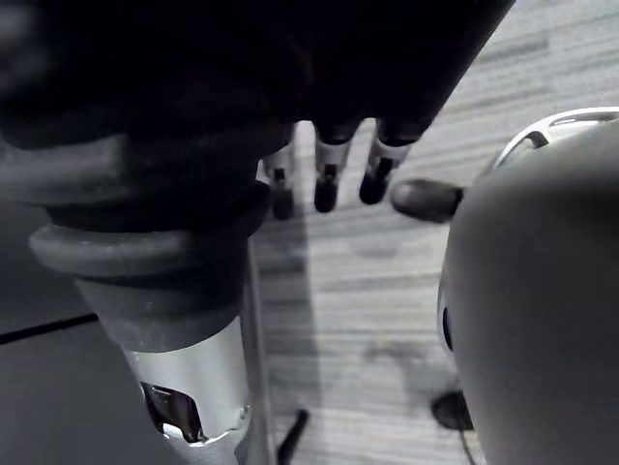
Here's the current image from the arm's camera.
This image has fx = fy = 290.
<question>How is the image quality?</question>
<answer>Slightly blurry, with dark areas</answer>
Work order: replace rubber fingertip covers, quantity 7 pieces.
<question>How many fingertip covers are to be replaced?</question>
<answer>7 pieces</answer>
<question>Please give distance of point (x=402, y=447) from the floor @ (x=387, y=282). (in centimetres) Number only.</question>
<answer>34.1</answer>
<question>Compare the depth of point (x=195, y=394) and the floor @ (x=387, y=282). Which is farther?</question>
<answer>floor @ (x=387, y=282)</answer>
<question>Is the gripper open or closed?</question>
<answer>The robot hand looks open, with its fingers extended.</answer>
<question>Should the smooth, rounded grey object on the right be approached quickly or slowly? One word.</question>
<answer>Slowly</answer>
